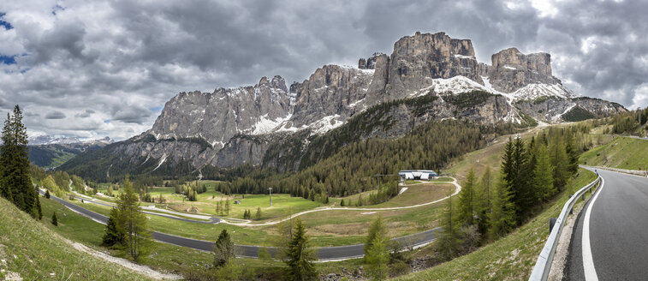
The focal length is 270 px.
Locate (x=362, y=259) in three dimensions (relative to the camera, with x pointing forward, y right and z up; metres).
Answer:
(46.06, 6.65, -20.47)

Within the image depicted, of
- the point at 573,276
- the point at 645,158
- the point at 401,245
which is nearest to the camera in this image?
the point at 573,276

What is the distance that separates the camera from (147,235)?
3659 cm

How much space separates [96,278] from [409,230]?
57246mm

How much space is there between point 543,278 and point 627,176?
50.8 m

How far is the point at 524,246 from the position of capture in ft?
45.1

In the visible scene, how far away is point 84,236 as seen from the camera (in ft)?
145

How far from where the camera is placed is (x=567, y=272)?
776 cm

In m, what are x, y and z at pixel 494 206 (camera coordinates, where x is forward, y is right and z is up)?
(38.16, 24.36, -9.49)

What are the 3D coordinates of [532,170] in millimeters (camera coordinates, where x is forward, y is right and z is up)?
(44125, 34539, -4884)

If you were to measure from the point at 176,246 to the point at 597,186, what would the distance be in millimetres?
61836

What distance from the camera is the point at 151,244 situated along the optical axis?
37312mm

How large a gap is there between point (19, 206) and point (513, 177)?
74.5 m

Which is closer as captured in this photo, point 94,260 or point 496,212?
point 94,260

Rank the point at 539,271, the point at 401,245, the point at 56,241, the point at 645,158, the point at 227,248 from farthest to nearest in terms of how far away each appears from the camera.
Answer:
the point at 645,158
the point at 401,245
the point at 227,248
the point at 56,241
the point at 539,271

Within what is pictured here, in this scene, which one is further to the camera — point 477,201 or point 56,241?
point 477,201

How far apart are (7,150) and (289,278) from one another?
50.5 m

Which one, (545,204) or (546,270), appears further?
(545,204)

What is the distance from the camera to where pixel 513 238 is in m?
20.1

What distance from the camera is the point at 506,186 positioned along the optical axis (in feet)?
132

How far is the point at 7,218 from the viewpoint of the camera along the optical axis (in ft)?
55.4

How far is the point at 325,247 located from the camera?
5394 centimetres

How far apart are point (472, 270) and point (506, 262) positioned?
8.30 feet
